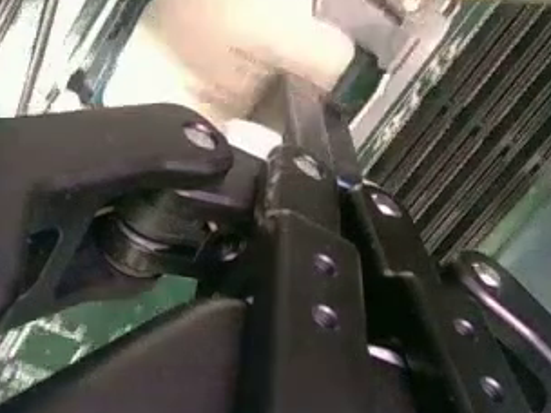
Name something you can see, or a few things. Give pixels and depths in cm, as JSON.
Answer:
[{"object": "cpu", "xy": [225, 37], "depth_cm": 14.7}]

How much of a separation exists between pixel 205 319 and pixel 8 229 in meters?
0.025

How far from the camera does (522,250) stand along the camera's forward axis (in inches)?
7.62

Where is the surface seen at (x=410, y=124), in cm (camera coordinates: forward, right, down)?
(17.2, 3.2, -2.0)

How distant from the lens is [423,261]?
0.112 m

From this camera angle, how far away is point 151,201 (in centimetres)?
10.4

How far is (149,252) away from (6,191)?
31mm

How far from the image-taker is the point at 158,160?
0.101m

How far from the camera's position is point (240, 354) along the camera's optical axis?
82 mm

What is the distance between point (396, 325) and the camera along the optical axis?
101mm

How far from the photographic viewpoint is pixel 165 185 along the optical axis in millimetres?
103

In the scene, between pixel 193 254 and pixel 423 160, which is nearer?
pixel 193 254

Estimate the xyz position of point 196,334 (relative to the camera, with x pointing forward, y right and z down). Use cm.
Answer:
(8.2, -0.9, 1.4)

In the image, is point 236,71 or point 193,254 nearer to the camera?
point 193,254

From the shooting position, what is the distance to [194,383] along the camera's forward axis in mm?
76

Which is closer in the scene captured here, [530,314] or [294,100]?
[530,314]

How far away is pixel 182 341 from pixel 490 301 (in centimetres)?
5.6
